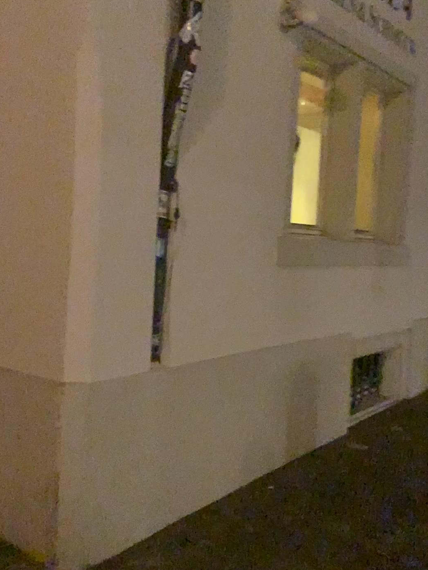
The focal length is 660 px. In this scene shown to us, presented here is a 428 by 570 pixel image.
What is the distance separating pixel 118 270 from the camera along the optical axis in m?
2.74

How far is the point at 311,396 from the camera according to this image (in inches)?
167

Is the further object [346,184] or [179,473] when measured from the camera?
[346,184]

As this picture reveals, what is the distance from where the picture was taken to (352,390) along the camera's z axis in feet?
15.7

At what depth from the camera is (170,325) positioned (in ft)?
10.1

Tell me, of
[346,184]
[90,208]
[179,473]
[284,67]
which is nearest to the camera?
[90,208]

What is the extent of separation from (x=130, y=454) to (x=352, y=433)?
87.5 inches

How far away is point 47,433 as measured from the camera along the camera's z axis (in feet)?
8.87

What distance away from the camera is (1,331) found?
115 inches

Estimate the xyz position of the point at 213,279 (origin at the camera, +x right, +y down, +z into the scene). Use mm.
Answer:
(-2, -28, 3306)

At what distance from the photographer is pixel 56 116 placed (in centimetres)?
266

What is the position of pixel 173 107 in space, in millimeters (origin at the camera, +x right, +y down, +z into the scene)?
(-182, -802, 2943)

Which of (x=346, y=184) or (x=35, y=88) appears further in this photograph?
(x=346, y=184)

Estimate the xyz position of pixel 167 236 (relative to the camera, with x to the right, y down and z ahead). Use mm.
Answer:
(-214, -224, 3013)

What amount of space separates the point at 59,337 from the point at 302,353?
6.18ft

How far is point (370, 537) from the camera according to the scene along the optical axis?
10.3 feet

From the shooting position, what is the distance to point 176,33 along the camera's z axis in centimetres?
287

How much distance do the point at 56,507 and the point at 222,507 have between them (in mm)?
991

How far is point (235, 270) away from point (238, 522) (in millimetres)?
1253

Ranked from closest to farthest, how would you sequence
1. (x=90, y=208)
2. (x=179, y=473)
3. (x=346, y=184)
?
1. (x=90, y=208)
2. (x=179, y=473)
3. (x=346, y=184)

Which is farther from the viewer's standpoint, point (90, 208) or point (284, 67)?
point (284, 67)

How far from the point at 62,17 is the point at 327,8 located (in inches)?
79.3

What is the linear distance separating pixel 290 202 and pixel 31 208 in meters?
2.32
